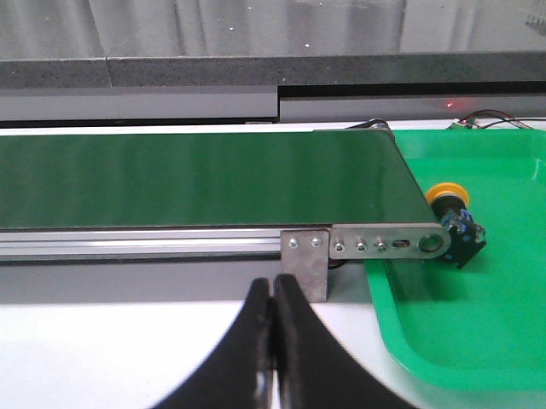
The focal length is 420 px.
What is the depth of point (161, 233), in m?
0.289
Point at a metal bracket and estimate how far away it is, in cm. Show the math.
Location: (307, 260)
Endpoints: (281, 265), (328, 265)
Size in pixels = 328 - 281 = 47 px
Actual size: about 3.3 cm
Depth = focal length * actual size / size in pixels = 420 * 3.3 / 47 = 29.5 cm
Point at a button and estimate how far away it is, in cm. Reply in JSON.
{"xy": [454, 219], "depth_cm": 33.1}
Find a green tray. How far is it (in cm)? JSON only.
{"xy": [478, 324], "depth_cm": 29.6}
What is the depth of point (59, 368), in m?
0.278
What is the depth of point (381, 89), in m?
0.589
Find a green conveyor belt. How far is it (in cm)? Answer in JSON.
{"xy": [195, 179], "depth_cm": 34.2}
